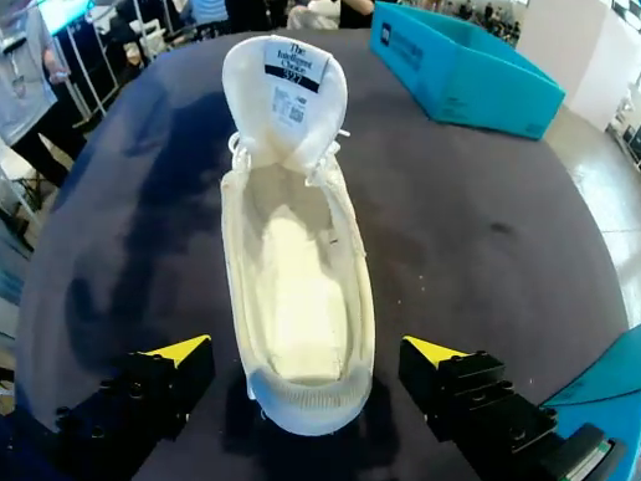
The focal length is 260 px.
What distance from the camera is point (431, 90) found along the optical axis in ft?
1.099

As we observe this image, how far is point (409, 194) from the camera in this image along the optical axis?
0.276 meters

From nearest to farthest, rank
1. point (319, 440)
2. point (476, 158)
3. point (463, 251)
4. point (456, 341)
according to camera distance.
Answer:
point (319, 440), point (456, 341), point (463, 251), point (476, 158)

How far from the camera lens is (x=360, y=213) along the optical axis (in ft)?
0.853

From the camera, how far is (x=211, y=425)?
156 millimetres

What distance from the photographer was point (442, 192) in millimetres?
280

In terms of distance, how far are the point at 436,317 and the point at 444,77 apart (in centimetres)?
32.4

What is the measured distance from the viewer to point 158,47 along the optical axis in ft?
7.412

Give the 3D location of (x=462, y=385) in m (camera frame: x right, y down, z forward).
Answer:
(0.044, 0.044, 0.062)

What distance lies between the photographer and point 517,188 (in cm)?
29.7

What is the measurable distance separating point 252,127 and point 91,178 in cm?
35.1

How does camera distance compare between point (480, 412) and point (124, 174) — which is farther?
point (124, 174)

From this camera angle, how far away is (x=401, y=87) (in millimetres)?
412

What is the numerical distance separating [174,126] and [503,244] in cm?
48.8

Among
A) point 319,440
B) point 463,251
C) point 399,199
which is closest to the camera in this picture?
point 319,440

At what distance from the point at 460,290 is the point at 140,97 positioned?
0.672m

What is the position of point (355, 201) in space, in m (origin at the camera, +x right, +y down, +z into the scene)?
(0.037, -0.040, 0.267)

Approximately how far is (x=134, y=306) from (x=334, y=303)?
190 millimetres

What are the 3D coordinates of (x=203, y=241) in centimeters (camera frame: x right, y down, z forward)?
(-11.5, 0.1, 23.8)

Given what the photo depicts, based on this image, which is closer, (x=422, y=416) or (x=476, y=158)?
(x=422, y=416)

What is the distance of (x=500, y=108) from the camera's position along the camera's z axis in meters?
0.324

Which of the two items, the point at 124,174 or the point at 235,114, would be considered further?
the point at 124,174

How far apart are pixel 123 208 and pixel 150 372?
288mm
